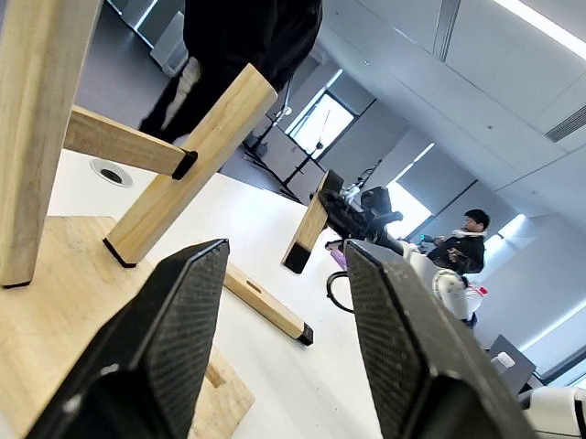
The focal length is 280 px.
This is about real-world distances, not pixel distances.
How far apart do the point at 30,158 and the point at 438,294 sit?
44.4 centimetres

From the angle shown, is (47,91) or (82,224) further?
(82,224)

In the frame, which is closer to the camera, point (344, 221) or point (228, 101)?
point (228, 101)

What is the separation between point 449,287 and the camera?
1.298 ft

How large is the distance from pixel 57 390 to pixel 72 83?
146 mm

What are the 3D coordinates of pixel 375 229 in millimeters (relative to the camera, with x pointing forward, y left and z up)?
(351, -106, 6)

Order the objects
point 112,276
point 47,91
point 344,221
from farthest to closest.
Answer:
point 344,221, point 112,276, point 47,91

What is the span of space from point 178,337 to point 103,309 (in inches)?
7.66

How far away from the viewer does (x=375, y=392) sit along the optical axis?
0.073m

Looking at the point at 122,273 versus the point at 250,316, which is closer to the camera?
the point at 122,273

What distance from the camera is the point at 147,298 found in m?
0.062

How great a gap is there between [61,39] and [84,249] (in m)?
0.175

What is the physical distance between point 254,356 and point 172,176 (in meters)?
0.231

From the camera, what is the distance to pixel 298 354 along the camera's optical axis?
0.413m

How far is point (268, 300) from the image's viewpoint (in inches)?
16.60

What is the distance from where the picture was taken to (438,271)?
0.404 meters

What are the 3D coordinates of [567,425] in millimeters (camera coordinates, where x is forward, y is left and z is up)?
(239, -244, -171)

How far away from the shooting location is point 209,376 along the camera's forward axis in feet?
0.799

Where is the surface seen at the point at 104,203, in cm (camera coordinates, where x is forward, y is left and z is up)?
(34.4, 23.1, 3.7)

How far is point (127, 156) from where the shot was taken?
194 mm

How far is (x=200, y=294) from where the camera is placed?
0.254 ft

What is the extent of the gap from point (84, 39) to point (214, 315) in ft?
0.457

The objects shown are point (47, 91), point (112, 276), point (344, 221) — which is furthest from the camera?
point (344, 221)
